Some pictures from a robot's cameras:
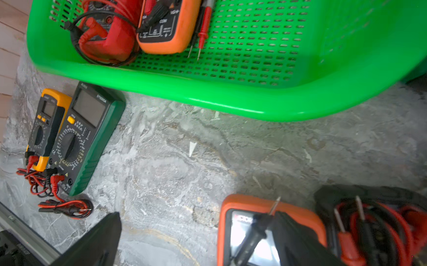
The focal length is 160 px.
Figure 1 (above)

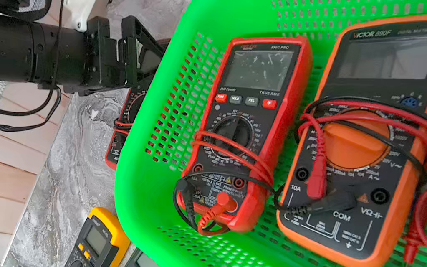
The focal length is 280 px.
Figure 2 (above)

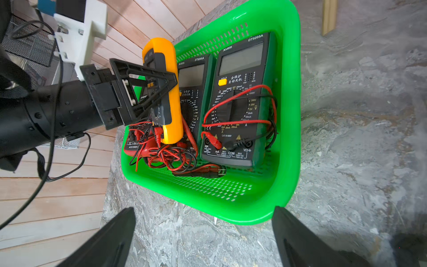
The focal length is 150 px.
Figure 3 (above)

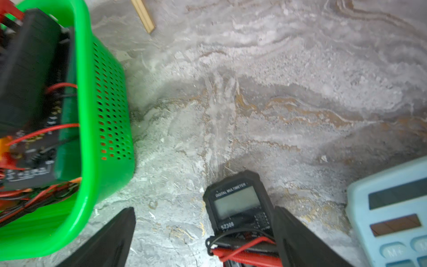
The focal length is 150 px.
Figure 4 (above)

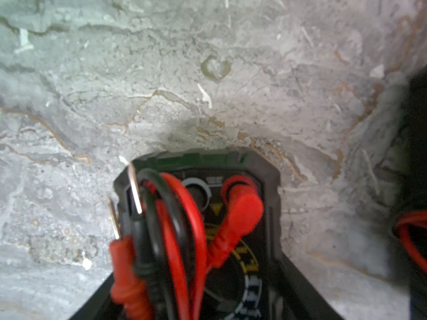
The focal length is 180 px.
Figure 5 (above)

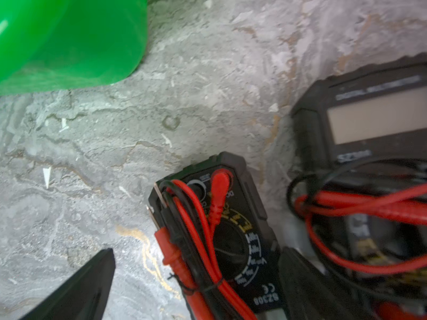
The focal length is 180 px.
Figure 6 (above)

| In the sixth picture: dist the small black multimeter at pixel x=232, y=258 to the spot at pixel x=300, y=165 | 7.2 cm |
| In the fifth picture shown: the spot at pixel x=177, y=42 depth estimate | 8.9 cm |
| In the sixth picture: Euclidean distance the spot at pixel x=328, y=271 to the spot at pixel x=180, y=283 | 7.7 cm |
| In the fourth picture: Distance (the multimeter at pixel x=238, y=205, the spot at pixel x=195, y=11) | 26.2 cm |
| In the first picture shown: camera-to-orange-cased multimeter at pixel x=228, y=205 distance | 15.0 cm |
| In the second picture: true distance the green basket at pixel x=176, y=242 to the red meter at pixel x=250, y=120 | 11.7 cm |
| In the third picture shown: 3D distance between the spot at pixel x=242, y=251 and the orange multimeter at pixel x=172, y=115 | 23.0 cm |
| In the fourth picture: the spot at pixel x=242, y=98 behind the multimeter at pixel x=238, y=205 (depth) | 4.3 cm |
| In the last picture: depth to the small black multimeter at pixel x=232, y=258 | 10.0 cm |
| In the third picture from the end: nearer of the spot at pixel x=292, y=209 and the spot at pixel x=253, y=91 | the spot at pixel x=292, y=209 |
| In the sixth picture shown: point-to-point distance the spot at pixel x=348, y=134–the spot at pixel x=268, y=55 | 7.1 cm |
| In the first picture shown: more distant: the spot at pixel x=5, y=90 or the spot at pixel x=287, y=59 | the spot at pixel x=5, y=90 |
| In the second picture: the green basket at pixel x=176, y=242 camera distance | 21.5 cm |
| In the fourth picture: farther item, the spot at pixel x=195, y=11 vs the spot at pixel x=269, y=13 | the spot at pixel x=195, y=11 |
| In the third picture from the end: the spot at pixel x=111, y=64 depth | 20.8 cm |
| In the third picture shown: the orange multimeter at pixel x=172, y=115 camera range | 21.4 cm |
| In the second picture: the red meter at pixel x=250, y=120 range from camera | 25.8 cm |
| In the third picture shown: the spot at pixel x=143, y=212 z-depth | 42.8 cm |
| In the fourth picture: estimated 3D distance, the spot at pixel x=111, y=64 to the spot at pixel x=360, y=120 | 31.1 cm |
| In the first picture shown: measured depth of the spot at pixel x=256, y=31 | 19.3 cm |
